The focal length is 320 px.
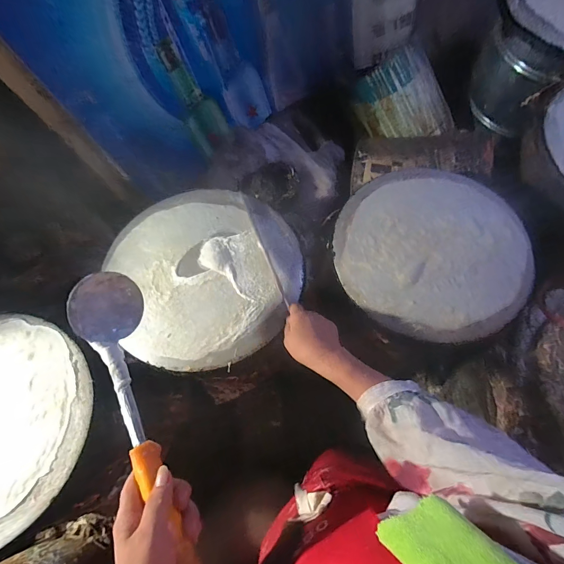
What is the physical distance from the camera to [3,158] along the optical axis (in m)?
0.702

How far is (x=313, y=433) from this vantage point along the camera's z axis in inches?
51.24

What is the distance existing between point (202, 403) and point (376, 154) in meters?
1.011

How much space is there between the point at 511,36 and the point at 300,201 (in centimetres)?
69.4

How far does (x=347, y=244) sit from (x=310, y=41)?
2.058 feet

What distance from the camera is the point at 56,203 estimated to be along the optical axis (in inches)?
31.26

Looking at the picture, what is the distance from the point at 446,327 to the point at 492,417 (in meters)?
0.255

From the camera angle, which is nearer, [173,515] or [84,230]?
[173,515]

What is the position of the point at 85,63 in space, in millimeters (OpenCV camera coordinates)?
(-351, -388, 643)

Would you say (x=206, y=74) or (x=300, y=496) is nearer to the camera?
(x=300, y=496)

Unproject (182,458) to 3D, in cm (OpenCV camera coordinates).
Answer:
(-34.0, 61.7, 109.1)

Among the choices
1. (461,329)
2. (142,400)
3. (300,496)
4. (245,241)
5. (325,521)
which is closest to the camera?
(325,521)

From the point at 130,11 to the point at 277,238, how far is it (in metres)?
0.477

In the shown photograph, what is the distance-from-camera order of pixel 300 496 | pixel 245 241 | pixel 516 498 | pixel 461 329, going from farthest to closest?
pixel 245 241, pixel 461 329, pixel 300 496, pixel 516 498

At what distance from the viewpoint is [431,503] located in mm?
228

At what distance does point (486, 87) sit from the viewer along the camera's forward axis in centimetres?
97.4

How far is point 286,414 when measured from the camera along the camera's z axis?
4.287ft

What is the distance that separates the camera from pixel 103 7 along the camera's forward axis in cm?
61.8

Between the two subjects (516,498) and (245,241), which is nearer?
(516,498)

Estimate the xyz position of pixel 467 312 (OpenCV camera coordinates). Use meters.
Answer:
(0.333, 0.058, 0.554)

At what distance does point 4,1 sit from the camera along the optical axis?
533mm

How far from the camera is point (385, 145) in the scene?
2.848 ft

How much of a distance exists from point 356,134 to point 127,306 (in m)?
0.956
